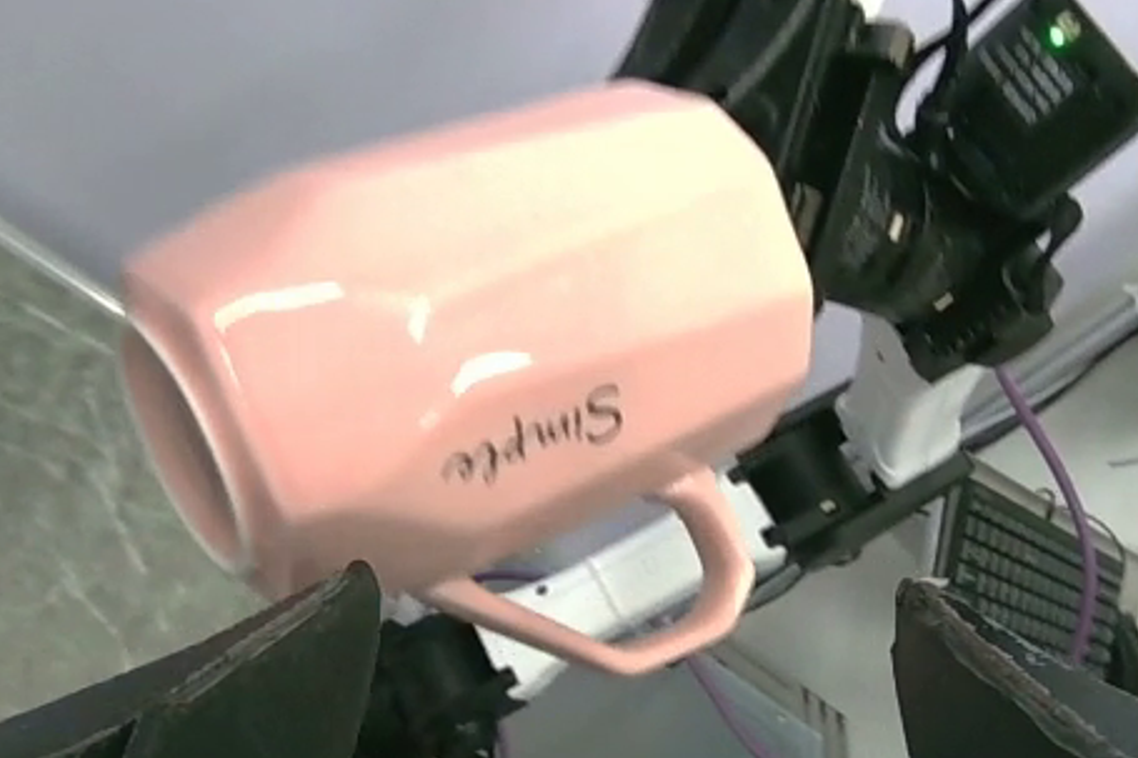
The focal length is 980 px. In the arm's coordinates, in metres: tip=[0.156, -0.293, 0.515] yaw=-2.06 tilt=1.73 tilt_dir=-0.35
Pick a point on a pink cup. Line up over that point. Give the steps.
Pink cup: pixel (416, 358)
Spot straight below the gripper: below the picture
Gap right in the picture ≈ -0.043 m
Gap up in the picture ≈ 0.029 m
Picture right, in the arm's axes = (cos(yaw), sin(yaw)) = (cos(-2.06), sin(-2.06)) = (-0.470, -0.883)
Picture up, in the arm's axes = (-sin(yaw), cos(yaw)) = (0.883, -0.470)
Move = gap right * picture right + gap up * picture up = -0.043 * (-0.470, -0.883) + 0.029 * (0.883, -0.470) = (0.046, 0.024) m
Target = tip + move = (0.156, -0.293) + (0.046, 0.024) = (0.202, -0.269) m
Length of the move = sqrt(0.046^2 + 0.024^2) = 0.052 m
Lined up before the move (within 0.02 m)? 0.052 >= 0.02, so no
